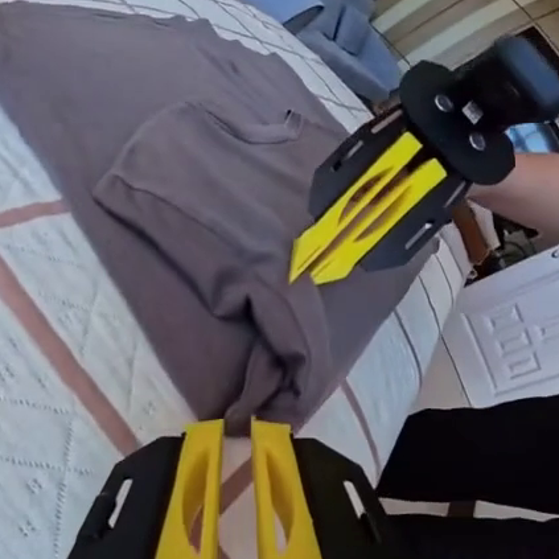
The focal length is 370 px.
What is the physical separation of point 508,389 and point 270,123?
8.094ft

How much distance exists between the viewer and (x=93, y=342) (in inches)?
6.80

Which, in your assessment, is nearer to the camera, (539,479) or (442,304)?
(539,479)

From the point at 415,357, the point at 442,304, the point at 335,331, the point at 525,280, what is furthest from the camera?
the point at 525,280

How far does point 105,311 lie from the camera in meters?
0.188

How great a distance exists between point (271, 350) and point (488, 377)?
2.580 metres

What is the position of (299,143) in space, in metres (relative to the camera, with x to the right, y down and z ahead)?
(0.029, -0.182, 0.501)

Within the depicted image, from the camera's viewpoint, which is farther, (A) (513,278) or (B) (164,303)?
(A) (513,278)

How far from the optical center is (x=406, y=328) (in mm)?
476

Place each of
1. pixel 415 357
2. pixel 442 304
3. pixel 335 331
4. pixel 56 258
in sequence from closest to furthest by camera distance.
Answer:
1. pixel 56 258
2. pixel 335 331
3. pixel 415 357
4. pixel 442 304

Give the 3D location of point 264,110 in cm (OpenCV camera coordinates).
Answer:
(-1.3, -23.3, 50.6)

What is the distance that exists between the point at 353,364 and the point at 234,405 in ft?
0.526

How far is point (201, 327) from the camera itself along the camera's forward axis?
22.4 cm

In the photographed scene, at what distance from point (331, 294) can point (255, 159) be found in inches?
6.15

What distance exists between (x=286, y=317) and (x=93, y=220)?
0.133m

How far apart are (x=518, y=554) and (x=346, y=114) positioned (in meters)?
0.903

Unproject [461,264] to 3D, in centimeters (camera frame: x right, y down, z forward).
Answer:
(44.7, -6.3, 90.0)

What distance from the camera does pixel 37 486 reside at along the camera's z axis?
114mm

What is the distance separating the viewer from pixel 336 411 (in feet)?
0.933

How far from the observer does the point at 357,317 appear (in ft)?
1.232

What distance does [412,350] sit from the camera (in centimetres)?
46.6

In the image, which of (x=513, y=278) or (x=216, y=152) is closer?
(x=216, y=152)

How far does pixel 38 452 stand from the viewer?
12.4 centimetres
